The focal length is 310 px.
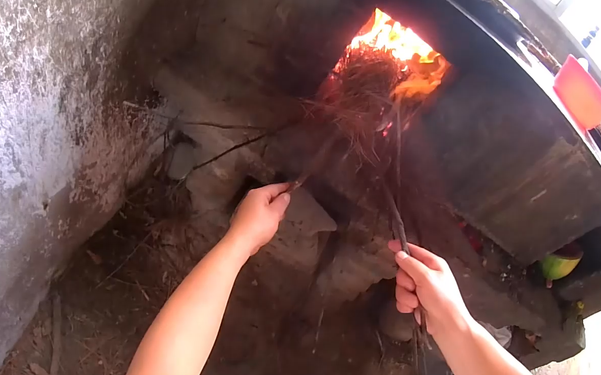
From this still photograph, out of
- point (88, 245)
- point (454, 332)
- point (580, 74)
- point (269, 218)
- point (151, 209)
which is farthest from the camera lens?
point (151, 209)

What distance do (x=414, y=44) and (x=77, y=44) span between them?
30.00 inches

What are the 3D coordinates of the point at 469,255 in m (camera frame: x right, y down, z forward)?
(0.340, 0.140, 0.552)

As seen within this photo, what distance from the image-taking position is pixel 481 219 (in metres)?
0.606

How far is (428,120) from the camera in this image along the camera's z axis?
1.743ft

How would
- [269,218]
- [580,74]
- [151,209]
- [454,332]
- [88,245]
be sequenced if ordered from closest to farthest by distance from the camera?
[454,332] < [269,218] < [580,74] < [88,245] < [151,209]

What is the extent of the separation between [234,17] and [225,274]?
46.4 cm

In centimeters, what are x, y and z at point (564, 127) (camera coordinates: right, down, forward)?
(45.8, -10.4, 38.9)

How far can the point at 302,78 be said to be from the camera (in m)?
0.579

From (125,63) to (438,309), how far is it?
59.6 centimetres

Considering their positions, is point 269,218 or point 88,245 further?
point 88,245

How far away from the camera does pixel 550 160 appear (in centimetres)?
44.3

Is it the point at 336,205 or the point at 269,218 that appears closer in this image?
the point at 269,218

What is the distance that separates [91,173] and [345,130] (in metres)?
0.521

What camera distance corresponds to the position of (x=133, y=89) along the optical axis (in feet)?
1.724

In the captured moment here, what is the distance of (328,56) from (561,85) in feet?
1.856

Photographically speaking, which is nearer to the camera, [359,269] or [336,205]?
[336,205]

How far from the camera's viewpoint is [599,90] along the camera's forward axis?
1.401 ft

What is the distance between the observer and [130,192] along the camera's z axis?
74.8 cm

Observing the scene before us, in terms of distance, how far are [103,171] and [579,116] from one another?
112.1 cm

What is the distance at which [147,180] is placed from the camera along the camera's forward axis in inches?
30.73

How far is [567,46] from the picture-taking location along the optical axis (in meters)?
1.114

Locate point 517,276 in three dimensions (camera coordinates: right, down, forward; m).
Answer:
(0.519, 0.218, 0.595)
